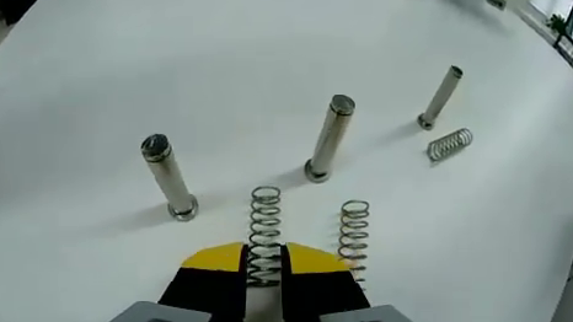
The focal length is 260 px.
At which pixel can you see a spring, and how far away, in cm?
(264, 223), 13 cm
